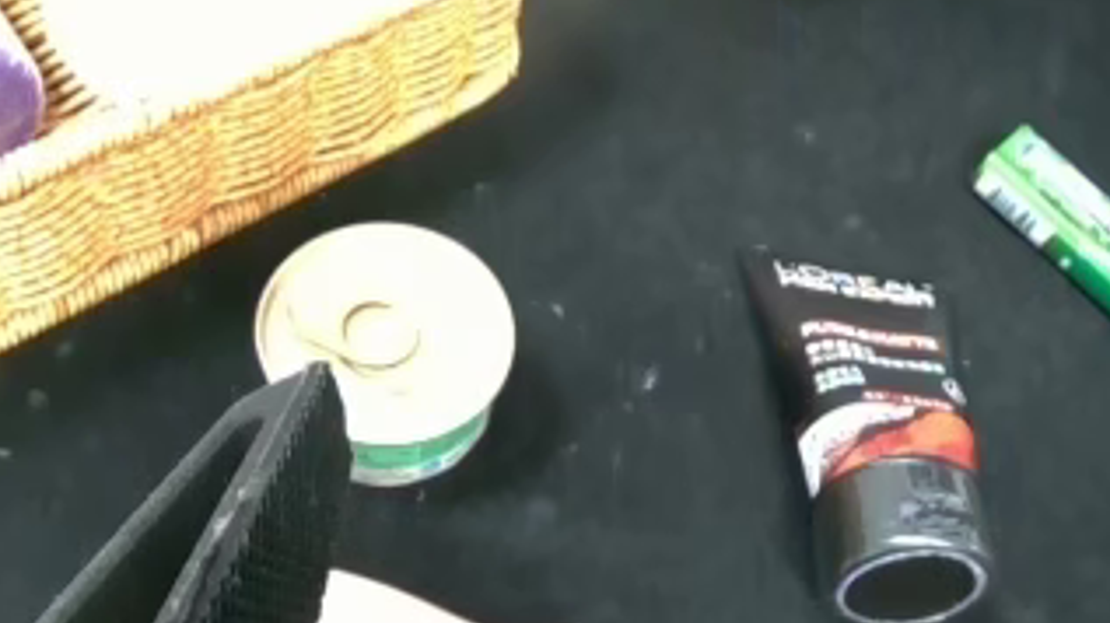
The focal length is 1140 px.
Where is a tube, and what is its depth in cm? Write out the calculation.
Location: (859, 327)
Opposite edges: (795, 448), (965, 406)
Apparent size = √((965 - 795)² + (448 - 406)²) = 175 px
True size ≈ 5.0 cm
Distance = focal length × true size / apparent size = 1140 × 5.0 / 175 = 32.6 cm
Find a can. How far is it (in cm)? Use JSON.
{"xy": [386, 306], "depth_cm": 29.8}
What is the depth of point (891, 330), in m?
0.350
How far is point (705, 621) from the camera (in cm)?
31.9
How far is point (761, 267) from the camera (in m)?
0.376
